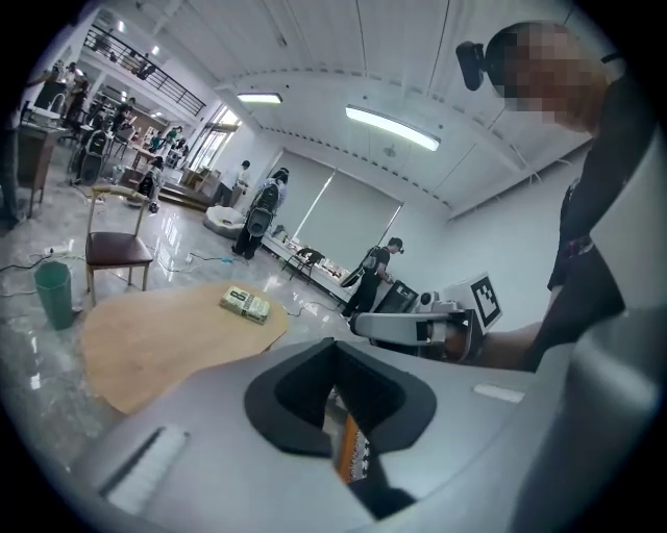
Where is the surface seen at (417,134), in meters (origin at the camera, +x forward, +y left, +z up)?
(1.330, -0.941, 1.410)

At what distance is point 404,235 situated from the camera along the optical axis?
118.31 inches

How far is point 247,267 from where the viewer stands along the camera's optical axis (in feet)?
7.686

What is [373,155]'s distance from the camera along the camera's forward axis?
2794 millimetres

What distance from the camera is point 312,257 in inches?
131.30

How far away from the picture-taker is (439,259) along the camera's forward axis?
8.229ft

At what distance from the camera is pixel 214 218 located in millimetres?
2725

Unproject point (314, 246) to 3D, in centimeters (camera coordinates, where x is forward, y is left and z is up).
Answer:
(355.0, 41.4, 35.6)

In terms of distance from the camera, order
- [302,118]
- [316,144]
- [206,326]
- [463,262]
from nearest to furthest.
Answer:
[206,326] → [463,262] → [302,118] → [316,144]

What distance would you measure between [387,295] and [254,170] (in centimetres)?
453.5

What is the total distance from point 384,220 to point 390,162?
118.3 centimetres

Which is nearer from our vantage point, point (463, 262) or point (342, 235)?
point (463, 262)

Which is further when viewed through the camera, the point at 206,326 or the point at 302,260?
the point at 302,260

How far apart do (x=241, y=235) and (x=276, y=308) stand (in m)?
2.119

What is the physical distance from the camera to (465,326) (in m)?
0.139

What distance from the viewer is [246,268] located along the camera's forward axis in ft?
7.488

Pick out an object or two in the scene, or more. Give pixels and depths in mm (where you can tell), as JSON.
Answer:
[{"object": "book", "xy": [245, 303], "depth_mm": 774}, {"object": "table", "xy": [168, 334]}]

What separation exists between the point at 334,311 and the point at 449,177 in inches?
119.56
